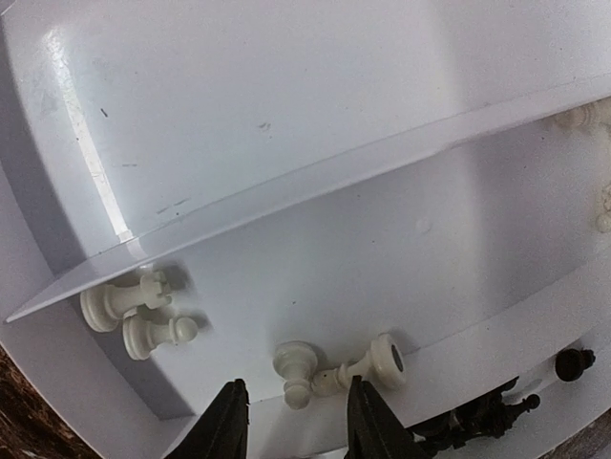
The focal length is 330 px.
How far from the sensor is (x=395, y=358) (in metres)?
0.10

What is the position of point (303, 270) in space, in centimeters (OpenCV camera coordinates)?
(0.2, 1.2, 10.1)

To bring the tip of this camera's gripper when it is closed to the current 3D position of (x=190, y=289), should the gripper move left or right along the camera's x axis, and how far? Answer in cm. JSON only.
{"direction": "left", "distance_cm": 3.5}

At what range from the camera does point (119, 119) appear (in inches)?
3.28

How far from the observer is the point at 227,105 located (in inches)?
3.33

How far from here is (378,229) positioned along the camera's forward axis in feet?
0.32

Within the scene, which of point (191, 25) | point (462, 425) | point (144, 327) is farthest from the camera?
point (462, 425)

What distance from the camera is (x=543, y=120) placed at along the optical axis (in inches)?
3.46

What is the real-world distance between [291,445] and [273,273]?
0.201 ft

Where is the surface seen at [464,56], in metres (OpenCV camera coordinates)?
(0.051, -0.053, 0.081)

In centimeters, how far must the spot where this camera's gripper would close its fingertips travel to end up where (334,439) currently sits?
2.2

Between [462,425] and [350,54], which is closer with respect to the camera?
[350,54]

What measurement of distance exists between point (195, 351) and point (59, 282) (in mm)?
54

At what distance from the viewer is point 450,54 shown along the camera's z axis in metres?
0.08

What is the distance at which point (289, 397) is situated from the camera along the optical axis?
0.328ft

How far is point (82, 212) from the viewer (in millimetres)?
92

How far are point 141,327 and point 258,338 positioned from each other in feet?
0.13

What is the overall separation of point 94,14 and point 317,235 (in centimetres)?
9.9

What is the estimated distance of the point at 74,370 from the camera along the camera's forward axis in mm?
91

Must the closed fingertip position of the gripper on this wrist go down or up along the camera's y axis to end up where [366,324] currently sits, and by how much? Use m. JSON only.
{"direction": "up", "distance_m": 0.019}

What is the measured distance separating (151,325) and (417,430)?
4.47 inches

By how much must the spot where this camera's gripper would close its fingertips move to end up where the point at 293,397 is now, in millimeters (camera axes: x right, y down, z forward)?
(-1, 4, 6)

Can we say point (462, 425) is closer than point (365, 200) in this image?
No

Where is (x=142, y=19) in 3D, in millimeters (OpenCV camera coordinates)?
(-45, -61, 74)

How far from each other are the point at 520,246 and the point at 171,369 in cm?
14.1

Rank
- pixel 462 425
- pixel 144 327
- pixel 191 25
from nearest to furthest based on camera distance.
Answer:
1. pixel 191 25
2. pixel 144 327
3. pixel 462 425
